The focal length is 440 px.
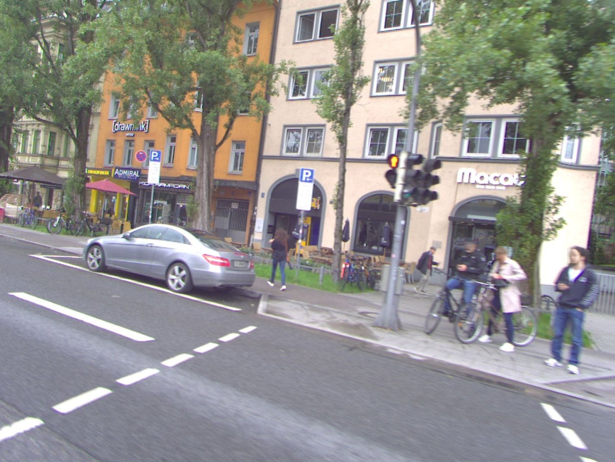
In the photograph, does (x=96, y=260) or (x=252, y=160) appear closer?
(x=96, y=260)

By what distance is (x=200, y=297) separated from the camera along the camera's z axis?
9.20 m

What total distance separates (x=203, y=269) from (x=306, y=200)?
4840 mm

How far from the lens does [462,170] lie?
18093 millimetres

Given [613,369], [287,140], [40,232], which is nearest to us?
[613,369]

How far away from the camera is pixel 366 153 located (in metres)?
21.4

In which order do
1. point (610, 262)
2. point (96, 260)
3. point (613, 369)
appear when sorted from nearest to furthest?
point (613, 369)
point (96, 260)
point (610, 262)

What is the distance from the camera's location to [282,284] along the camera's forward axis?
1111cm

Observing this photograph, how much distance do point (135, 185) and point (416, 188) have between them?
25.3 meters

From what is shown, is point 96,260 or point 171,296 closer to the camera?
point 171,296

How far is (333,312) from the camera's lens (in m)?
8.93

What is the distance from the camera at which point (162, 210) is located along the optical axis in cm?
2782

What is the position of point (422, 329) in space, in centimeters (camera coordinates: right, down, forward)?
(216, 179, 830)

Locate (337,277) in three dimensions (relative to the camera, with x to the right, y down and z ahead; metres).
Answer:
(0.85, 1.28, 12.49)

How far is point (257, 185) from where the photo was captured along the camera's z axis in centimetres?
2413

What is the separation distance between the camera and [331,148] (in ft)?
72.8

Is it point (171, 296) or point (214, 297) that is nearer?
point (171, 296)

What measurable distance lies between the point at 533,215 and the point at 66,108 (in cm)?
1869

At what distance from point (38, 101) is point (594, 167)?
22.4 metres

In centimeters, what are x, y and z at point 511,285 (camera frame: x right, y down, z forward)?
(352, 90, 770)

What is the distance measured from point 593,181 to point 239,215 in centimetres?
1693

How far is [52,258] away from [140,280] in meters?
3.53

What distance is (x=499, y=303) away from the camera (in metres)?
7.83
